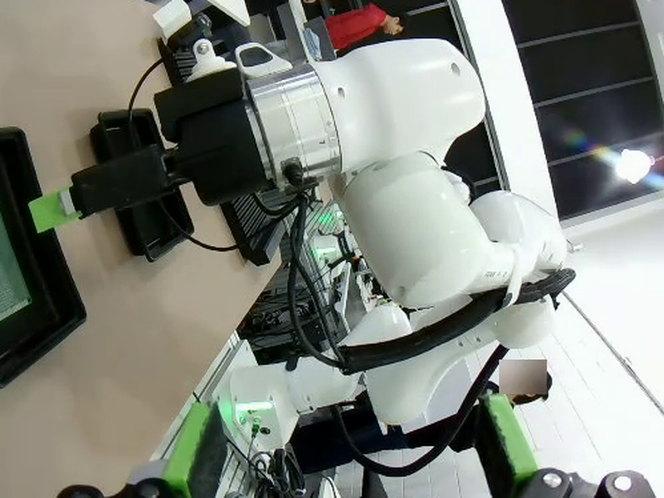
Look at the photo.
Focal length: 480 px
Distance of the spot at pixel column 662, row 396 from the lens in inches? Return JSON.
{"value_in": 97.8}
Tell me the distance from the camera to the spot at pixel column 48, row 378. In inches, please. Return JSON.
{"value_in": 14.4}
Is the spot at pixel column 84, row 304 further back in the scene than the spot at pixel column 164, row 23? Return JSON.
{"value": true}
